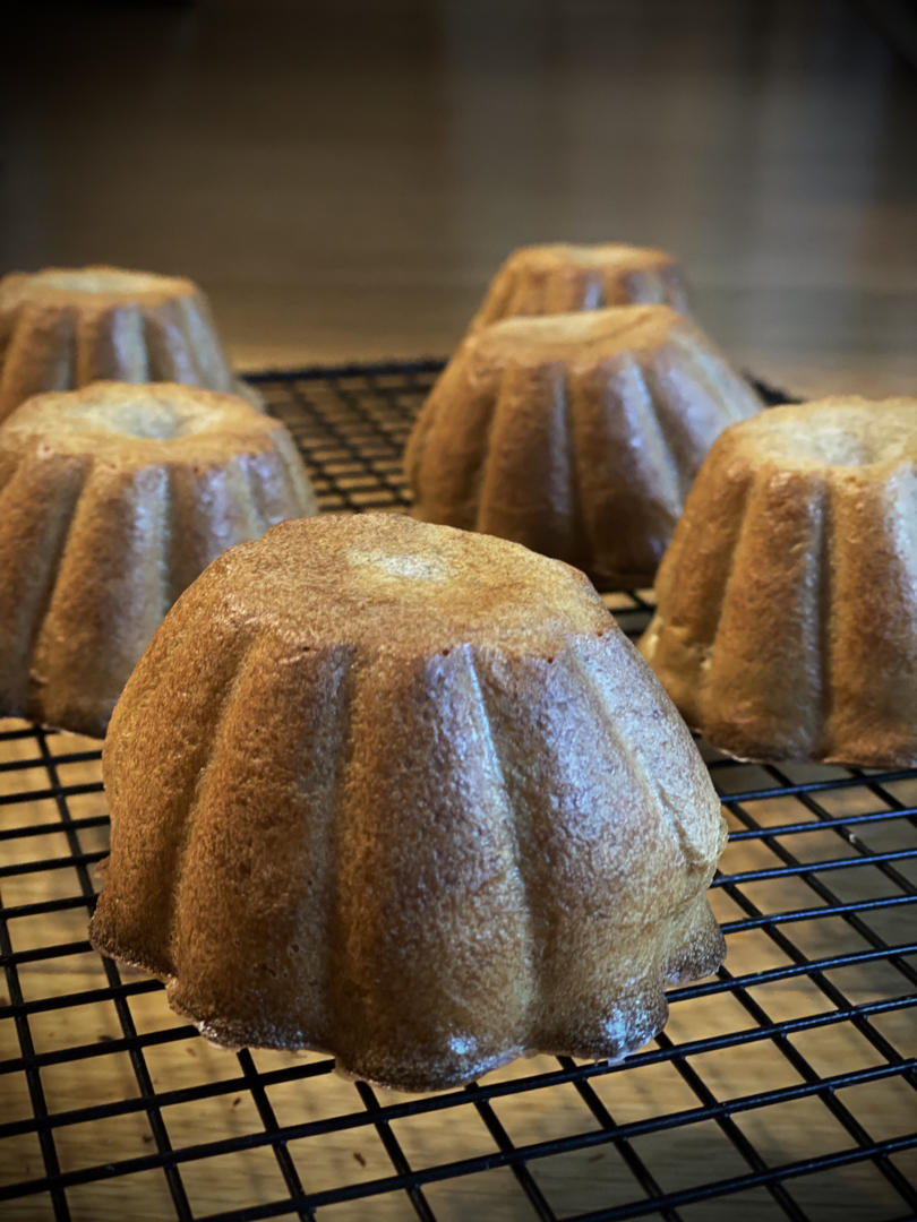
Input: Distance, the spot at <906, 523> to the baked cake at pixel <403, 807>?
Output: 11.3 cm
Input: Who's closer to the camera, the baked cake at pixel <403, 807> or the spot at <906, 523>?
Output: The baked cake at pixel <403, 807>
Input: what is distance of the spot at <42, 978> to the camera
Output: 32.7 cm
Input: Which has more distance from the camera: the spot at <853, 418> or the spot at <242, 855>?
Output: The spot at <853, 418>
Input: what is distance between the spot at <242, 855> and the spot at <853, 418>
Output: 14.9 cm
